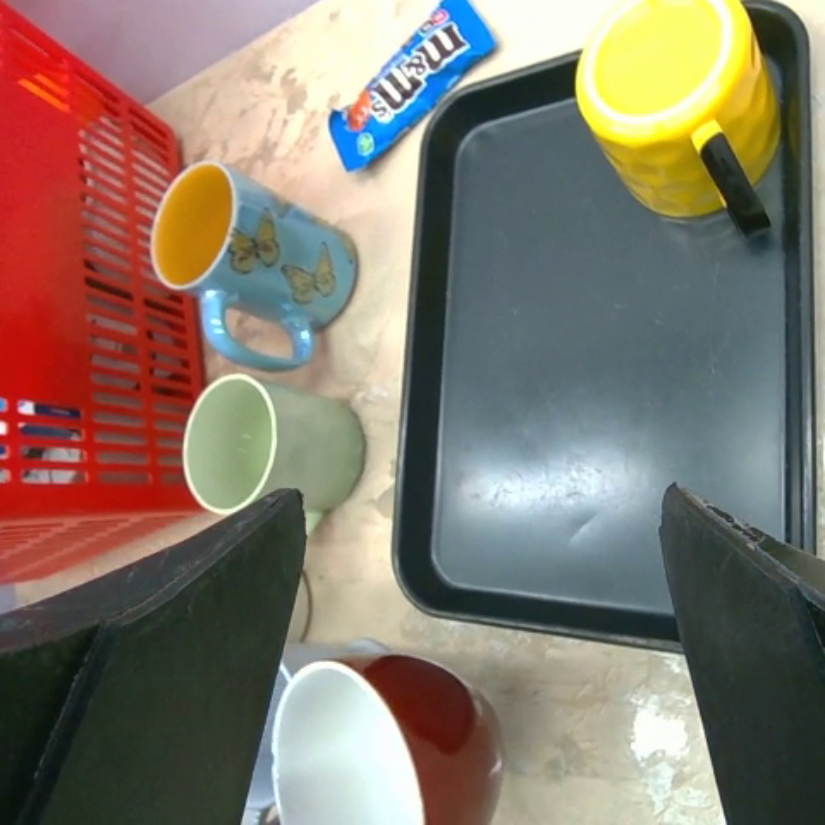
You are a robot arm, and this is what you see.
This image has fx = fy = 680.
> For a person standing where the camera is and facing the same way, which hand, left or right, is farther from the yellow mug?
Left.
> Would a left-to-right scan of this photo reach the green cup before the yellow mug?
Yes.
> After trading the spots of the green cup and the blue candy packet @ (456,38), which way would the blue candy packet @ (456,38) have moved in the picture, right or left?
Left.
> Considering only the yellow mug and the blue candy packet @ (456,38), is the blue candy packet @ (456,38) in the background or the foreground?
The background.
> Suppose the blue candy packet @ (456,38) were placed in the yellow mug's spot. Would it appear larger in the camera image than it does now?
Yes.
